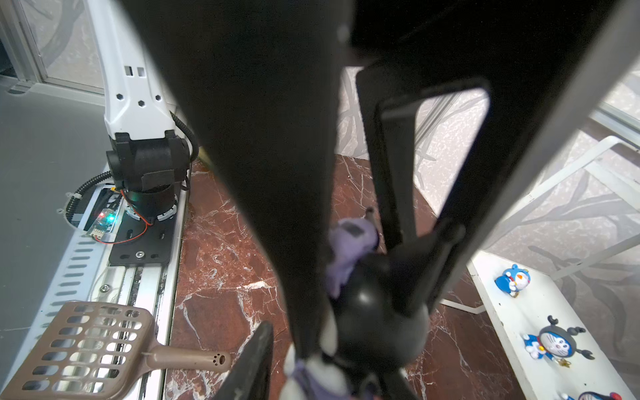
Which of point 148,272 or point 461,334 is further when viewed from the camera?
point 461,334

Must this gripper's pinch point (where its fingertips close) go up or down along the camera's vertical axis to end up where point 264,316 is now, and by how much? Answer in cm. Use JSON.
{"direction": "down", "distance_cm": 11.2}

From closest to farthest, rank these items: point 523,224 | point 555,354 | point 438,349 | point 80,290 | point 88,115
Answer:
point 555,354, point 80,290, point 438,349, point 88,115, point 523,224

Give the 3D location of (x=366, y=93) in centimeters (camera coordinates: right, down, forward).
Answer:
(1.9, -3.5, 7.7)

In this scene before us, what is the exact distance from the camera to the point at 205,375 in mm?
273

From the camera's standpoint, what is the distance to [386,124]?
0.247 feet

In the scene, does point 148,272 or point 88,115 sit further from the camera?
point 88,115

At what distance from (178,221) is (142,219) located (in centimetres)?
4.9

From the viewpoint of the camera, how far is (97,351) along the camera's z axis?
23.4cm

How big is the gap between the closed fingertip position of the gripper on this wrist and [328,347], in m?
0.04

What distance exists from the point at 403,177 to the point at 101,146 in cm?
54.9

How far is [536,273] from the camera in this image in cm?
39.5

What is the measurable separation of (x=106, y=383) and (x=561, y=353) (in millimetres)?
477

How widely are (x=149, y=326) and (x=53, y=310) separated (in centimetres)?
10.6

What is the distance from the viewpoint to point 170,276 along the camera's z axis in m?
0.33

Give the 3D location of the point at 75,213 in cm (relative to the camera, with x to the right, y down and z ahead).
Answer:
(-34.6, 1.6, 32.9)

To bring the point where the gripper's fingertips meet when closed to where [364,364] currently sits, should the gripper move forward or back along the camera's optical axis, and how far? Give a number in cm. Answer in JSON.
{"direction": "back", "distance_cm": 4.0}

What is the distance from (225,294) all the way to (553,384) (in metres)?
0.41

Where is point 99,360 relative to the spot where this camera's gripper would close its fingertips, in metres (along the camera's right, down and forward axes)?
(-0.216, 0.102, 0.136)

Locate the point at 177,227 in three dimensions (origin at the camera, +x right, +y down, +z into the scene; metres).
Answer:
(-0.224, 0.040, 0.377)

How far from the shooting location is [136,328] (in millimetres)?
257

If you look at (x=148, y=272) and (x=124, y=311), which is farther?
(x=148, y=272)

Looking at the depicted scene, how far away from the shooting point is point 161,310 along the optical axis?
0.30 meters

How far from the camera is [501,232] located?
1.969 feet

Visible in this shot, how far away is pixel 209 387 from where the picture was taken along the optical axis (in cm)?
26.8

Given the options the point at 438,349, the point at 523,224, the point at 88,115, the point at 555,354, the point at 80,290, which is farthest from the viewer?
the point at 523,224
